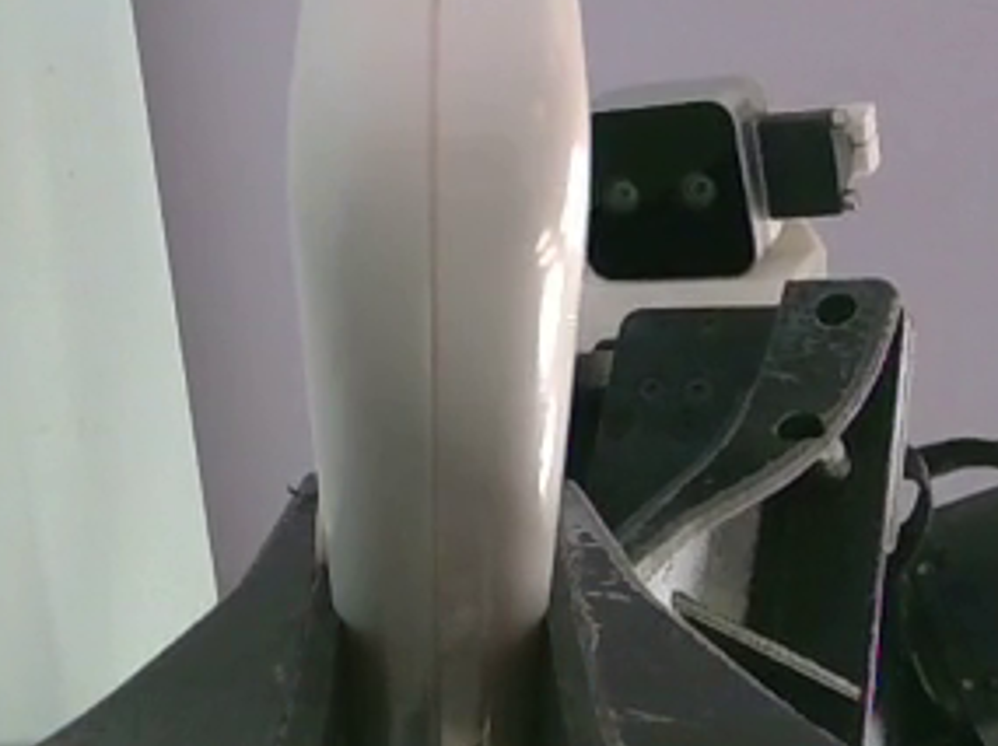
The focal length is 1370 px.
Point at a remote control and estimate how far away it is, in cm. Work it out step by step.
Pixel: (439, 260)
Edges: (306, 360), (572, 360)
Apparent span = 572 - 306 = 266 px
Actual span: about 1.6 cm
Depth = focal length * actual span / apparent span = 1370 * 1.6 / 266 = 8.2 cm
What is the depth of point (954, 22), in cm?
79.1
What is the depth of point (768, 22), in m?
0.802
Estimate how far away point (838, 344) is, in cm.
25.3
